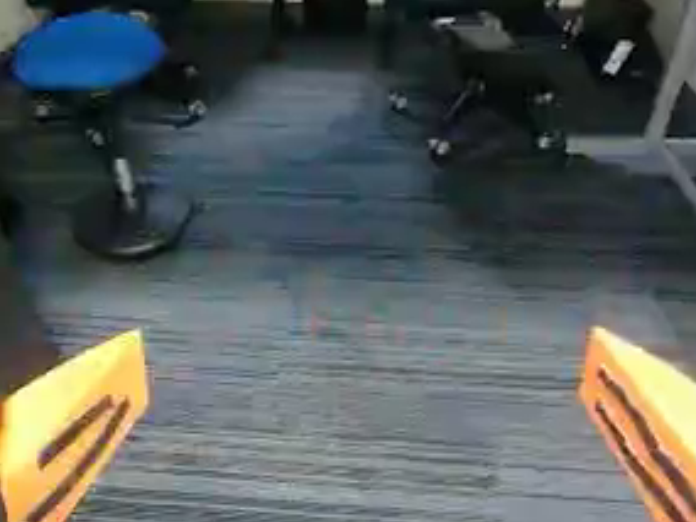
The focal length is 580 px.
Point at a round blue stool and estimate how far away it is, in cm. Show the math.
Position in the image: (77, 60)
Opposite edges: (73, 15), (161, 252)
Apparent size = sqrt((161 - 73)^2 + (252 - 15)^2) = 253 px
Actual size: about 60.6 cm
Depth = focal length * actual size / apparent size = 580 * 60.6 / 253 = 138.9 cm
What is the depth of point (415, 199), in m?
1.75
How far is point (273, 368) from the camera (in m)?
1.26
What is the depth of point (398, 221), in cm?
166.7
